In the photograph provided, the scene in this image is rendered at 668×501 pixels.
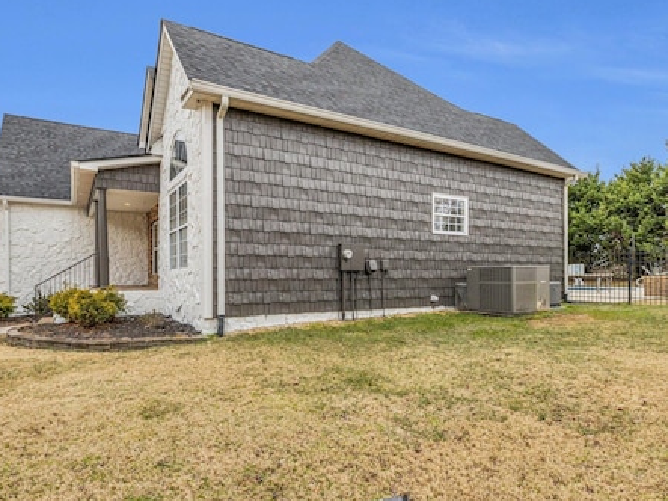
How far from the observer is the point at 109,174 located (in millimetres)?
8975

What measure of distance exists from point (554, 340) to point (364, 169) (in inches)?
179

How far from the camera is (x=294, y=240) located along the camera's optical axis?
7.62m

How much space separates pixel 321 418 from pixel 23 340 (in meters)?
5.86

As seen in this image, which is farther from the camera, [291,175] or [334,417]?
[291,175]

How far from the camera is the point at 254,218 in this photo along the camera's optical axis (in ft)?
23.6

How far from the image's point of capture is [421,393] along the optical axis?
3914 mm

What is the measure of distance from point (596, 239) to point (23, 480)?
28190 mm

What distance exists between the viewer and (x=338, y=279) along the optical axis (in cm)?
811

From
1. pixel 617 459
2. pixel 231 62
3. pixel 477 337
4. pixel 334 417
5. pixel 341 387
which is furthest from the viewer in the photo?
pixel 231 62

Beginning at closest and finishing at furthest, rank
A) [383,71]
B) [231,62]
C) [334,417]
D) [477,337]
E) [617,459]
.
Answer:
[617,459]
[334,417]
[477,337]
[231,62]
[383,71]

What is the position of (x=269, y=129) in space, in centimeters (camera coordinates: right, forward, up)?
(-117, 747, 212)

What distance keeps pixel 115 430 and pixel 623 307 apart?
36.5 ft

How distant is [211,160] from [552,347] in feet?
18.8

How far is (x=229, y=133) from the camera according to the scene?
23.2 feet

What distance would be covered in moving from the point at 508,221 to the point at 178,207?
796 centimetres

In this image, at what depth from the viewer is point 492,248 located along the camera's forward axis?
1065cm

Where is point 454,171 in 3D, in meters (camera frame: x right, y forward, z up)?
(2.72, 10.12, 1.80)

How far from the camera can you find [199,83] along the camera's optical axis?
6.52m

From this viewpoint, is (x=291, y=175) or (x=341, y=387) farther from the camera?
(x=291, y=175)

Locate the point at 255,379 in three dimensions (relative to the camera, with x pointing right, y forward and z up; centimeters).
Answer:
(-84, 431, -137)

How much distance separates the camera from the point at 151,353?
5670mm

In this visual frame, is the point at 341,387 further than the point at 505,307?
No
